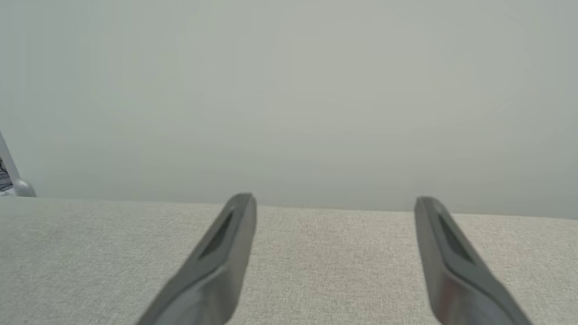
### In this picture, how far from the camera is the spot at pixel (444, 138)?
639 mm

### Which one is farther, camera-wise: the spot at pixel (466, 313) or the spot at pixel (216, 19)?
The spot at pixel (216, 19)

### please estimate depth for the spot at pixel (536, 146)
609 mm

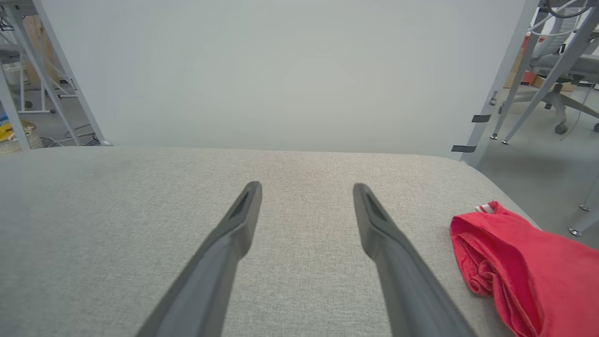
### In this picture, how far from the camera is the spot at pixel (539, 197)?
1251 mm

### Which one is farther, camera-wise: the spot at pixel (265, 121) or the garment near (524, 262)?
The spot at pixel (265, 121)

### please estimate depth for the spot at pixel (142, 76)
653 mm

